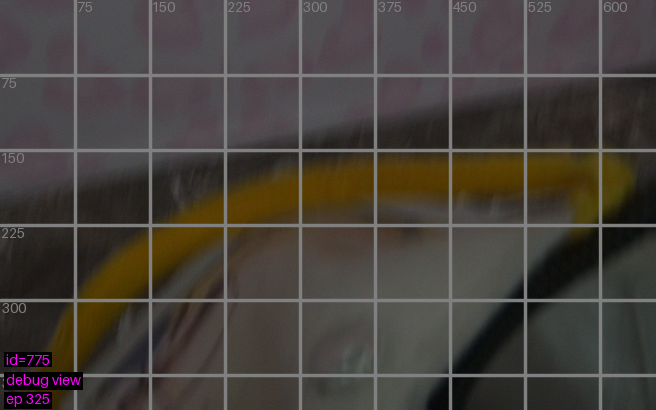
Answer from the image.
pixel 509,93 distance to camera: 62.5 cm
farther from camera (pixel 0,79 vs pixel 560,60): pixel 560,60
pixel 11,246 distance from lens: 45.3 cm
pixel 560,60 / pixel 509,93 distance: 9.7 cm
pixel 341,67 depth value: 56.6 cm
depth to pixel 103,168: 51.8 cm
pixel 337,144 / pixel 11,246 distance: 30.3 cm
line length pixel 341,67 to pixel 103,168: 25.4 cm
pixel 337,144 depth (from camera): 55.4 cm
